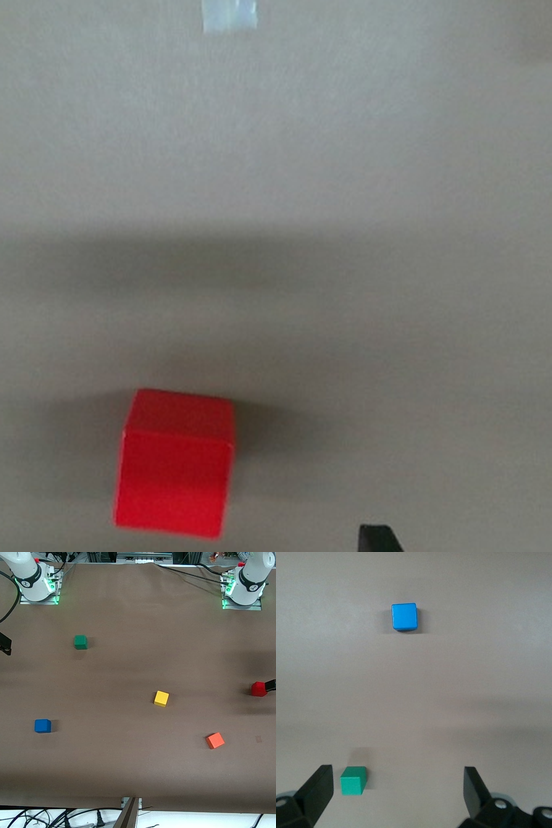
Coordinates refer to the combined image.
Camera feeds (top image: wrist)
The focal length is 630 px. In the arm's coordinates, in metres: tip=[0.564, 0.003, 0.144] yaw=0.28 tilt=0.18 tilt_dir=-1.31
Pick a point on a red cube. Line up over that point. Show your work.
Red cube: pixel (176, 462)
Going straight down, the gripper lands at: (193, 349)
Gap right in the image ≈ -0.008 m
Gap up in the image ≈ -0.037 m
Image right, in the arm's axes = (cos(yaw), sin(yaw)) = (cos(0.28), sin(0.28)) = (0.961, 0.276)
Image up, in the arm's axes = (-sin(yaw), cos(yaw)) = (-0.276, 0.961)
Move = gap right × image right + gap up × image up = -0.008 × (0.961, 0.276) + (-0.037) × (-0.276, 0.961) = (0.003, -0.038) m
Goal = tip + move = (0.564, 0.003) + (0.003, -0.038) = (0.567, -0.035) m
Length of the move = √(0.003² + (-0.038)²) = 0.038 m
Lined up before the move (within 0.02 m)? 0.038 ≥ 0.02, so no
